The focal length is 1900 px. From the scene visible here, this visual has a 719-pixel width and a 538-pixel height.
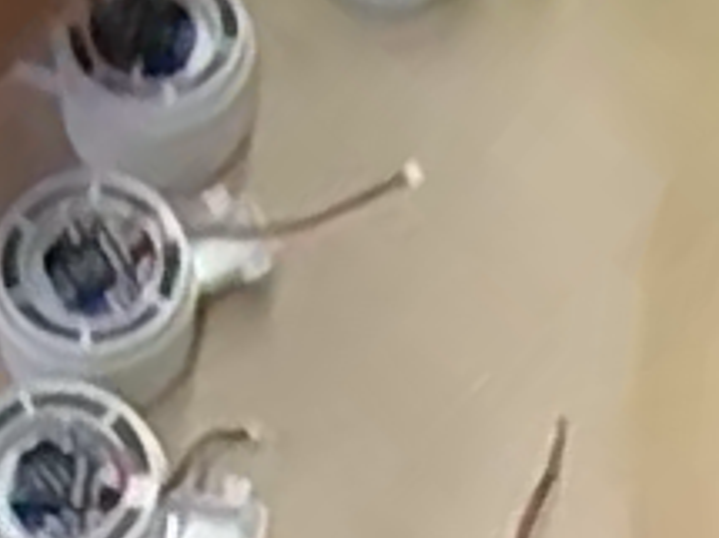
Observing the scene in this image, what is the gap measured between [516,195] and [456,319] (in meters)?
0.05

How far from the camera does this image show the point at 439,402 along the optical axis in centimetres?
57.0

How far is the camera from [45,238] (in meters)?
0.53

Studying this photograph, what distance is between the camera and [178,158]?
0.57 metres

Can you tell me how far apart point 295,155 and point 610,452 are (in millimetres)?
140

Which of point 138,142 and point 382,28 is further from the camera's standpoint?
point 382,28

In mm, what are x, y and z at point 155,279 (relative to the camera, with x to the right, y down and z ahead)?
(-55, 3, 517)

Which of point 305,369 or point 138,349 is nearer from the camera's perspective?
point 138,349

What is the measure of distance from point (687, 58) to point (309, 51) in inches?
4.72

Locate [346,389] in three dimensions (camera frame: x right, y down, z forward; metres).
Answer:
(-0.004, 0.036, 0.573)

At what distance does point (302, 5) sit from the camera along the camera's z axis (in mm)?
616

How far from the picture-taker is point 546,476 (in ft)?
1.76

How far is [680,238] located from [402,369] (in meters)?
0.10

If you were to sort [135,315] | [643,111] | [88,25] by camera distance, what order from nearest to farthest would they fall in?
1. [135,315]
2. [88,25]
3. [643,111]

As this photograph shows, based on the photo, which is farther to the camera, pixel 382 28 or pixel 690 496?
pixel 382 28

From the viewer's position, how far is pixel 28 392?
1.639 feet

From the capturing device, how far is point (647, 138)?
0.62 m

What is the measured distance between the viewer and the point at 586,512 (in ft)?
1.75

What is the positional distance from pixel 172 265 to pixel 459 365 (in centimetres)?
10.4

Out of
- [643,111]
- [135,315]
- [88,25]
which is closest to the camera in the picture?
[135,315]

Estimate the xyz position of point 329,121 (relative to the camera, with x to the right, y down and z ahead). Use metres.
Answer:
(-0.010, -0.048, 0.624)

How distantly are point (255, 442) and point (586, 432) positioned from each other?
93 mm

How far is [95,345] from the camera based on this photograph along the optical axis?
1.682 feet
